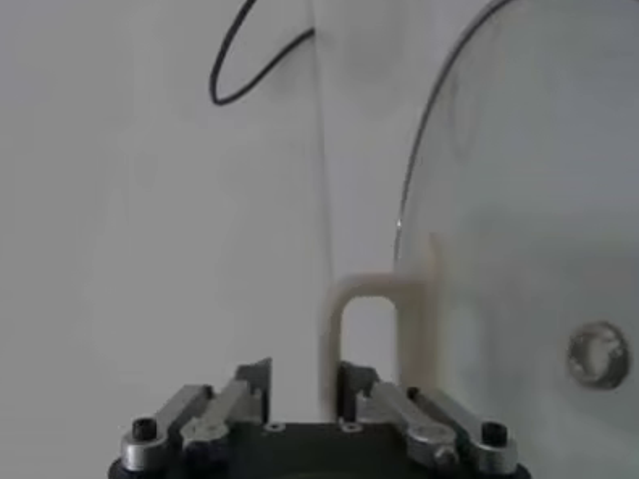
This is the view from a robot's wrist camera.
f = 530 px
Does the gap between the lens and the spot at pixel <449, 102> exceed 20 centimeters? Yes.
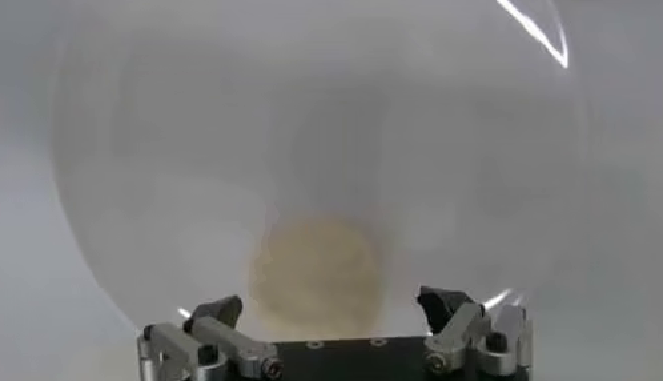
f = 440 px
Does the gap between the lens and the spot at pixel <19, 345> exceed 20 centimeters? Yes.
